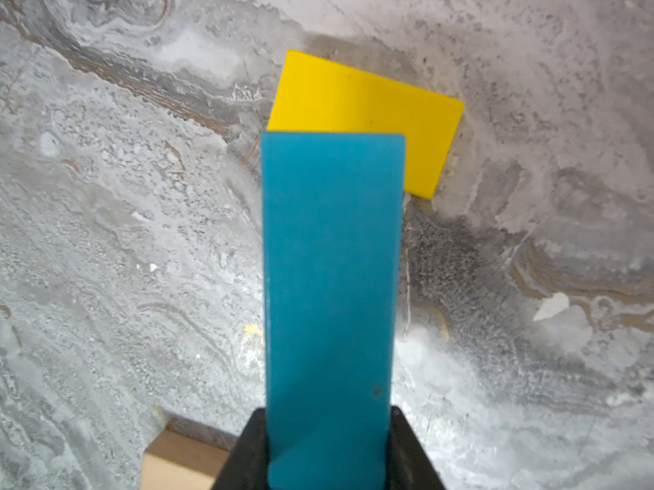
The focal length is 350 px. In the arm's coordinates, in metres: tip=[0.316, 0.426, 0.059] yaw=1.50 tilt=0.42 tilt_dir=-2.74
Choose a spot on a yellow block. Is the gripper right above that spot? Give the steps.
Yellow block: at (330, 97)
Spot straight below the gripper: (331, 428)
Gap right in the picture: about -0.006 m
Gap up in the picture: about 0.090 m
Picture right, in the arm's axes = (cos(yaw), sin(yaw)) = (cos(1.50), sin(1.50)) = (0.071, 0.997)
Picture up, in the arm's axes = (-sin(yaw), cos(yaw)) = (-0.997, 0.071)
Move = gap right * picture right + gap up * picture up = -0.006 * (0.071, 0.997) + 0.090 * (-0.997, 0.071) = (-0.090, 0.000) m
Goal = tip + move = (0.316, 0.426) + (-0.090, 0.000) = (0.226, 0.426) m
Distance to move = sqrt((-0.090)^2 + 0.000^2) = 0.090 m
Lined up (within 0.02 m)? 0.090 >= 0.02, so no
